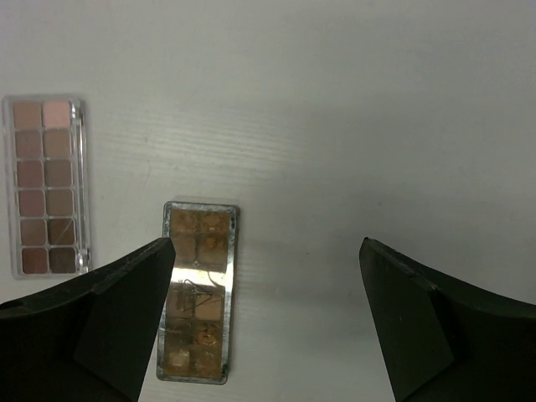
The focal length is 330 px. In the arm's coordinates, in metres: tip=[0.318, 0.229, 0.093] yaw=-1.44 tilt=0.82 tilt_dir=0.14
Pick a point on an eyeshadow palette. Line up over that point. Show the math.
Eyeshadow palette: at (43, 126)
Spot straight below the gripper: (268, 224)
Offset right in the picture ≈ -0.161 m
Offset up in the picture ≈ 0.072 m
Picture right, in the arm's axes = (cos(yaw), sin(yaw)) = (cos(-1.44), sin(-1.44)) = (0.130, -0.991)
Picture up, in the arm's axes = (-sin(yaw), cos(yaw)) = (0.991, 0.130)
Move = offset right · picture right + offset up · picture up = -0.161 · (0.130, -0.991) + 0.072 · (0.991, 0.130) = (0.050, 0.169) m
Goal = tip + move = (0.318, 0.229) + (0.050, 0.169) = (0.368, 0.398) m
Length of the move = √(0.050² + 0.169²) = 0.176 m
Lined up to begin with (within 0.02 m)? 0.176 ≥ 0.02, so no
